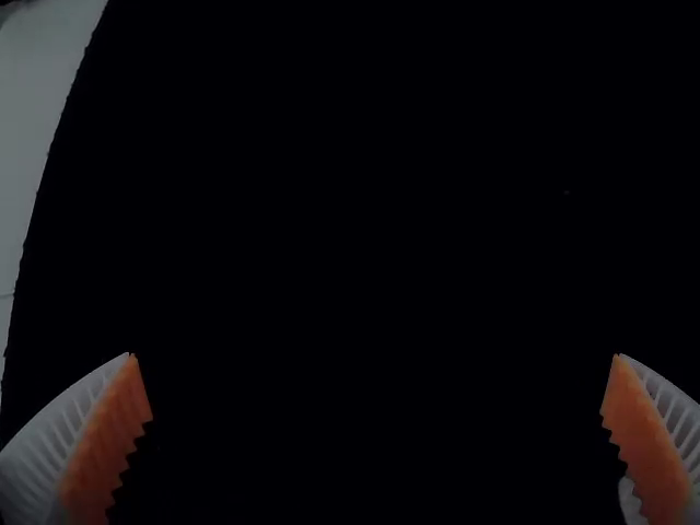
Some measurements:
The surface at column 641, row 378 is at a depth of 11 centimeters.
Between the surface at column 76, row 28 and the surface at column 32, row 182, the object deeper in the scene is the surface at column 76, row 28.
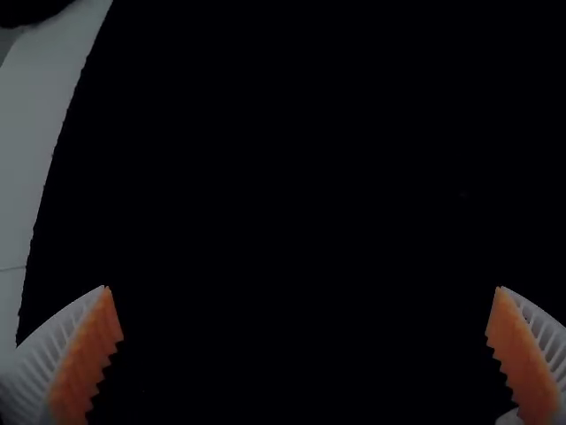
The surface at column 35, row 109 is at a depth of 44 centimeters.
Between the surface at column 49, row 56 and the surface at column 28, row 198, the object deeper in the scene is the surface at column 49, row 56.
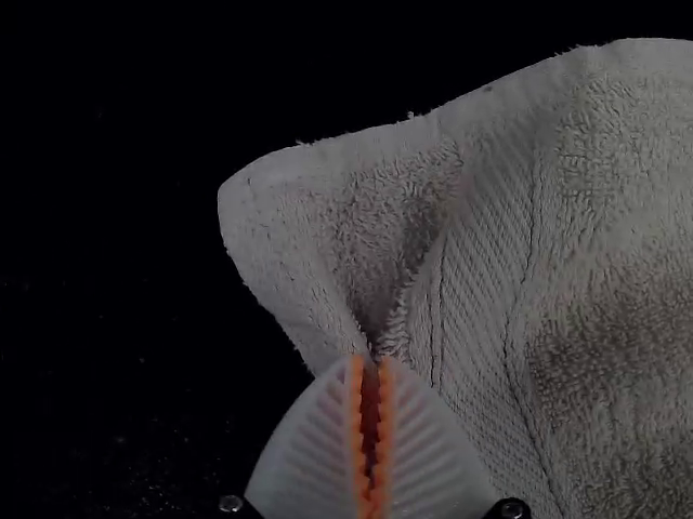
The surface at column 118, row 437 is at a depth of 11 centimeters.
